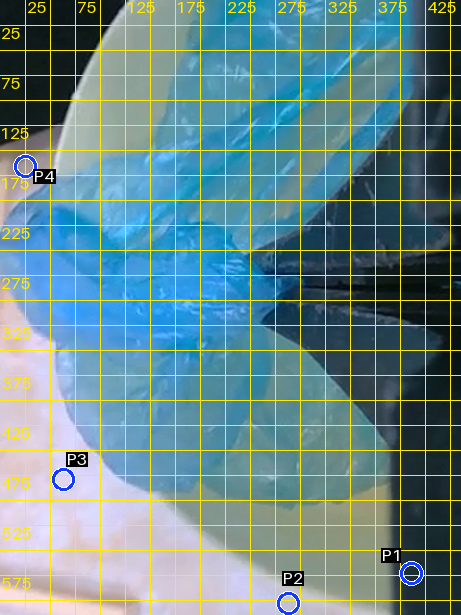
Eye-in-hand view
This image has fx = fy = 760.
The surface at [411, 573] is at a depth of 1.4 inches.
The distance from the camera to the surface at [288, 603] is 17.3 inches.
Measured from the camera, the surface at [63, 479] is 19.5 inches away.
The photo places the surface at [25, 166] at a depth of 21.6 inches.
